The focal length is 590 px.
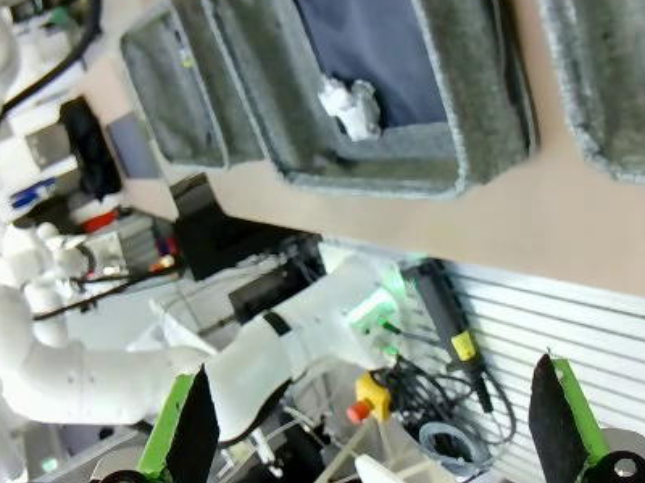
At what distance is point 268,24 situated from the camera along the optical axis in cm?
57.0

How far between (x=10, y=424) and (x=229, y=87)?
17.842 ft

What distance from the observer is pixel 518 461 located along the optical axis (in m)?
0.87

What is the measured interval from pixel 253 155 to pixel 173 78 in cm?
28.7

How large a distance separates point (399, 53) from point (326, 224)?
0.29 m

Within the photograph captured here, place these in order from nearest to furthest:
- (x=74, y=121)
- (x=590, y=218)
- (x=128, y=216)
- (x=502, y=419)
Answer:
1. (x=590, y=218)
2. (x=502, y=419)
3. (x=74, y=121)
4. (x=128, y=216)

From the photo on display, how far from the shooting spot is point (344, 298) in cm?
93.9

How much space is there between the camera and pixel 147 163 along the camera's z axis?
196.8 cm

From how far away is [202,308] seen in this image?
3018 millimetres

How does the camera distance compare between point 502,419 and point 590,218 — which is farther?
point 502,419

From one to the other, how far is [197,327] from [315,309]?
2244 millimetres

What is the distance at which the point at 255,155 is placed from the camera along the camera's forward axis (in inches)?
26.71

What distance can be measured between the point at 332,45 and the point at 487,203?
0.21 meters

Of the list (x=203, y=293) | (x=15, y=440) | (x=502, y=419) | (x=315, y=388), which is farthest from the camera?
(x=15, y=440)

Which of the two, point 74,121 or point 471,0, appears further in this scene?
point 74,121

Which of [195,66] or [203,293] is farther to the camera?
[203,293]

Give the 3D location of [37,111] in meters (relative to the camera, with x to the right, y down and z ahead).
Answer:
(-2.720, -1.220, 5.083)

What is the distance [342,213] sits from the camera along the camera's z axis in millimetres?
665

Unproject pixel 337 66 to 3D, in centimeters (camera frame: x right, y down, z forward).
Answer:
(1.4, -16.6, 54.1)

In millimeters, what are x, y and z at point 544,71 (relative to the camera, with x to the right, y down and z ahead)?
(145, -111, 356)

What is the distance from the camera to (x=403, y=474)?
232.7 centimetres

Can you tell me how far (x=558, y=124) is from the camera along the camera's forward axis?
0.37 meters

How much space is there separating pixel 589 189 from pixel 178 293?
2.66 meters
